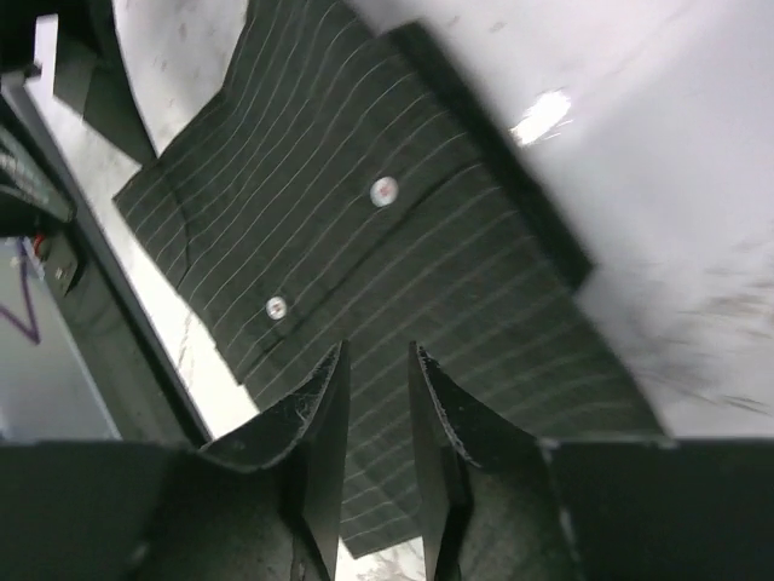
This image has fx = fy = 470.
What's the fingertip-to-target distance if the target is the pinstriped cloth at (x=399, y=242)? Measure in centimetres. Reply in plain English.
Straight-line range from the fingertips to the pinstriped cloth at (x=399, y=242): 7.3cm.
